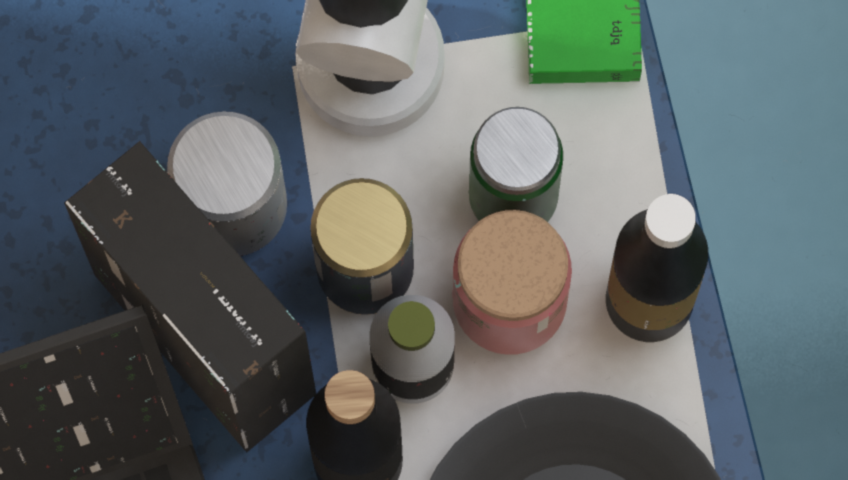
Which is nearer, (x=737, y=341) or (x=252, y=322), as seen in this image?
(x=252, y=322)

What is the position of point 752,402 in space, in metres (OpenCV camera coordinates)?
(0.288, 0.142, 3.146)

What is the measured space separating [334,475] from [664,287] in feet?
0.80

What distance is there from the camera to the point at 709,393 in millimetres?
2418

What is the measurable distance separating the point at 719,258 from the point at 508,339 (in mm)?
833

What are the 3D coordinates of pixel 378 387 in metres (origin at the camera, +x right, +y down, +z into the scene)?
(-0.029, 0.093, 2.268)

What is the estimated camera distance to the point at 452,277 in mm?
2437

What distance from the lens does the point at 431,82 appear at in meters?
2.43

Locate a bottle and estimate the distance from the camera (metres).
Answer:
(354, 430), 2.218 metres

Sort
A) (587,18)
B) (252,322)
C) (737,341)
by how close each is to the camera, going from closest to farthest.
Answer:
(252,322)
(587,18)
(737,341)

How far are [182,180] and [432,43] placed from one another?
213mm

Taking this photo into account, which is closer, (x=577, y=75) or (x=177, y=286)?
(x=177, y=286)

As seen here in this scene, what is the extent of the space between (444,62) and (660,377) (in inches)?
10.29

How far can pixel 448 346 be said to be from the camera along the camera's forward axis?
2.33 meters

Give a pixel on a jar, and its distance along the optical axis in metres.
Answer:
(515,164), 2.324 metres

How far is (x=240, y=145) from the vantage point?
2346 millimetres

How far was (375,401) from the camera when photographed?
2.23 metres

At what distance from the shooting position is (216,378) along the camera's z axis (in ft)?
7.26

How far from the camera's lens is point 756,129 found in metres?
3.20
